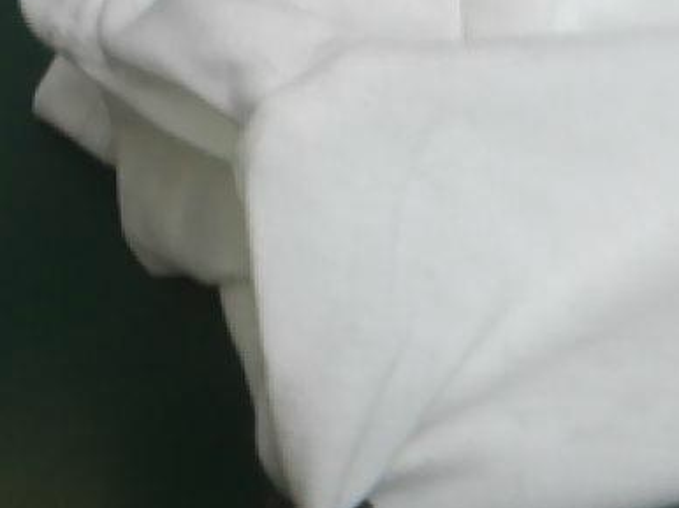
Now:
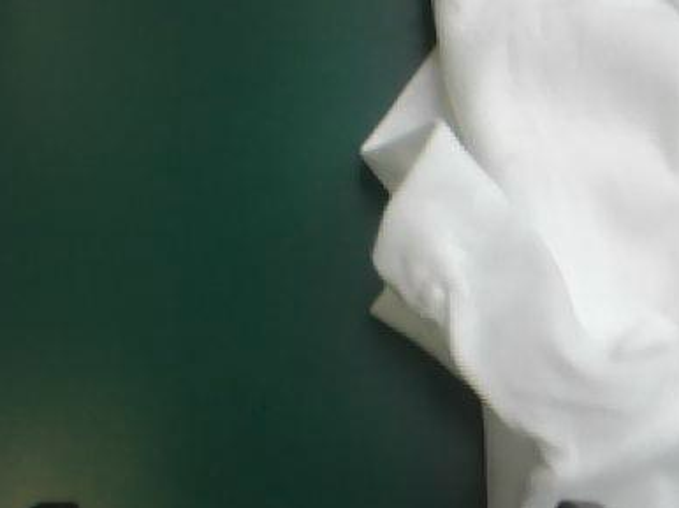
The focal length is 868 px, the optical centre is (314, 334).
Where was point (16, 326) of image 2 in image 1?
out of view
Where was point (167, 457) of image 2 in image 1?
out of view
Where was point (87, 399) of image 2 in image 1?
out of view
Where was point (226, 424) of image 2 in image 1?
out of view
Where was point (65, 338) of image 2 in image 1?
out of view
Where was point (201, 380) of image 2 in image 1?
out of view
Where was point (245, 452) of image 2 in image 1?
out of view
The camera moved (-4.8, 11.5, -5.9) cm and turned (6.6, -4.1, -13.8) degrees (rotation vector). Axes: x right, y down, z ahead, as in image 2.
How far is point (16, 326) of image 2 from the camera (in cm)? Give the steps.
Same point in image 1: out of view, so can't triangulate
Estimated depth ≈ 26.1 cm
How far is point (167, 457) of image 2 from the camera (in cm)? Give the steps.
Same point in image 1: out of view, so can't triangulate
Estimated depth ≈ 25.2 cm
